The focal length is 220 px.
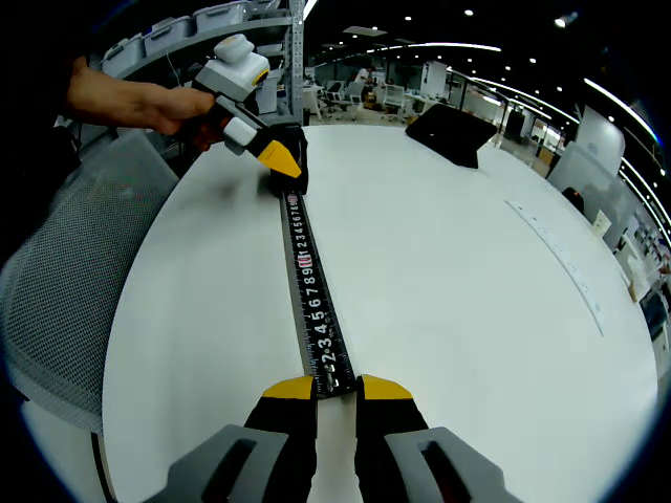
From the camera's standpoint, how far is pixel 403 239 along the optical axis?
0.716ft

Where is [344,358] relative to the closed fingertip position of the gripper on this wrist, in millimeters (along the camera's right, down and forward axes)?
(-1, -9, -7)

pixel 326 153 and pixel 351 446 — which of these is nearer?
pixel 351 446

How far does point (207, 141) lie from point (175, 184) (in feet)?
0.597

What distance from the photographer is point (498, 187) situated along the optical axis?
35.5 cm

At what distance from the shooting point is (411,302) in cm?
17.0

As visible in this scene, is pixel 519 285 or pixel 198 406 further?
pixel 519 285

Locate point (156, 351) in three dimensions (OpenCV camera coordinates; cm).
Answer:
(-14.5, 6.8, 12.3)

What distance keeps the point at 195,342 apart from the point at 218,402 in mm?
50

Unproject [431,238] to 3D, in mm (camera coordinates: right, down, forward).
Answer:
(100, -30, 223)

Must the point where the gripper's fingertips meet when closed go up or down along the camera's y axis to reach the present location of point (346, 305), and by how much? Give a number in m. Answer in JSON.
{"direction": "up", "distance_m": 0.032}

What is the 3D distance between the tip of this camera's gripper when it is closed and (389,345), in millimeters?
38

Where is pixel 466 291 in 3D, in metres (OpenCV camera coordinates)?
(0.116, 0.023, 0.178)

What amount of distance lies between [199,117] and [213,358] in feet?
0.842

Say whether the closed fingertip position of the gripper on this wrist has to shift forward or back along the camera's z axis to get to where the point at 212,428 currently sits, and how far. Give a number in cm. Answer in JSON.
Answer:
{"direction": "back", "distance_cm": 2.9}

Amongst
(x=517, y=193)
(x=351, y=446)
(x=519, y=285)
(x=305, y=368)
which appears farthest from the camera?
(x=517, y=193)

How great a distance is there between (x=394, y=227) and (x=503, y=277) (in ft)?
0.445

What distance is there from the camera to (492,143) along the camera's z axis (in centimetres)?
325.7

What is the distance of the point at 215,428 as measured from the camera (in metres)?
0.097

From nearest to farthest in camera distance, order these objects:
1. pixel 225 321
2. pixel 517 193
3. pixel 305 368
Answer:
pixel 305 368 → pixel 225 321 → pixel 517 193

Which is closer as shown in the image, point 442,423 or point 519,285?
point 442,423

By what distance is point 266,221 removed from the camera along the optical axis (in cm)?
22.8

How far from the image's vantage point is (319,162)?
13.26 inches

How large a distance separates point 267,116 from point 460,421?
4.091 feet

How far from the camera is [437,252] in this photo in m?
0.209

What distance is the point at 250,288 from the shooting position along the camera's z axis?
171 millimetres

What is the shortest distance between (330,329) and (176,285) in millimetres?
151
